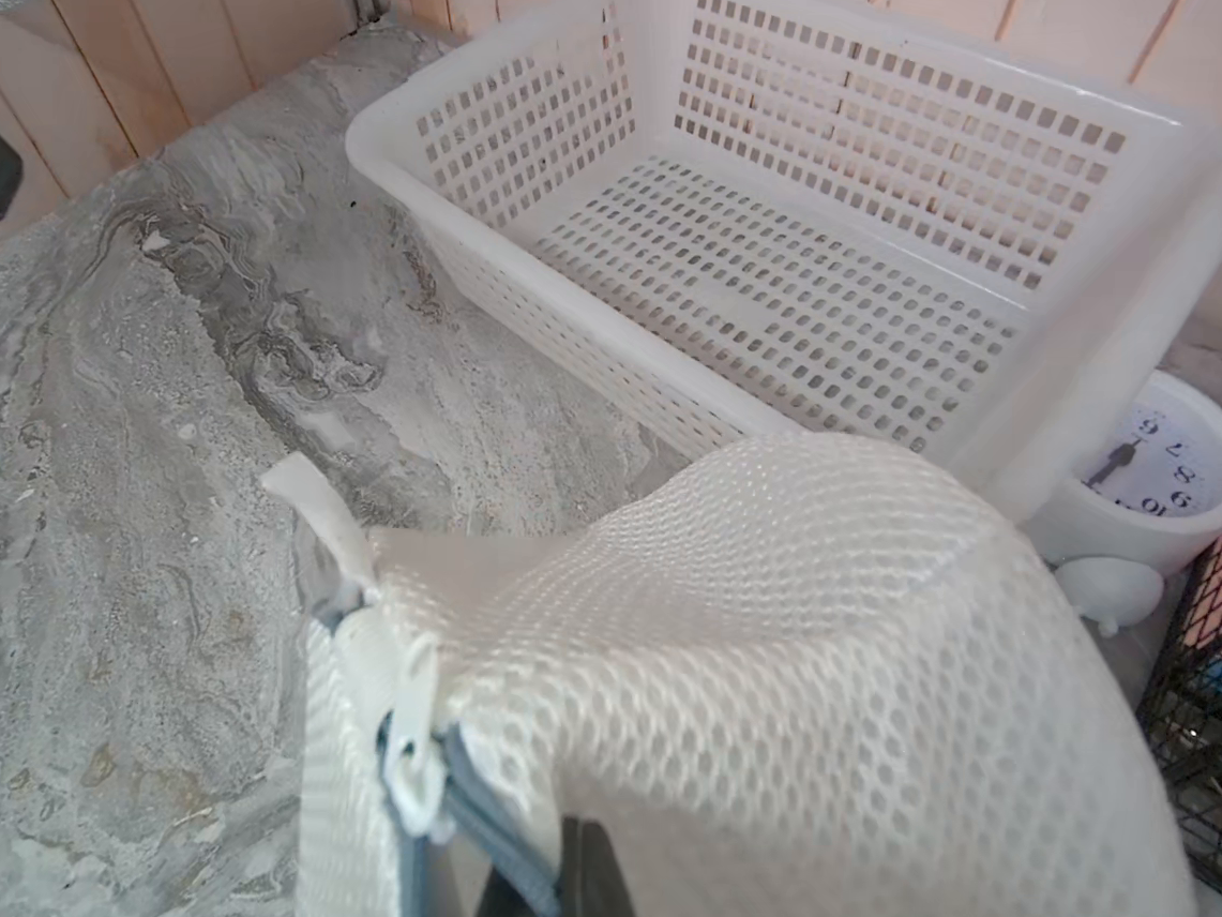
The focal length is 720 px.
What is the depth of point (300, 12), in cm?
69.5
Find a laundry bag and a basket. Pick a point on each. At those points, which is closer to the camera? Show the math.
Laundry bag: pixel (789, 778), depth ≈ 10.6 cm
Basket: pixel (789, 211), depth ≈ 46.5 cm
Comparison: 10.6 < 46.5
Closer to the camera: laundry bag
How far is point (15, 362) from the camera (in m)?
0.45
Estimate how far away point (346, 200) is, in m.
0.53
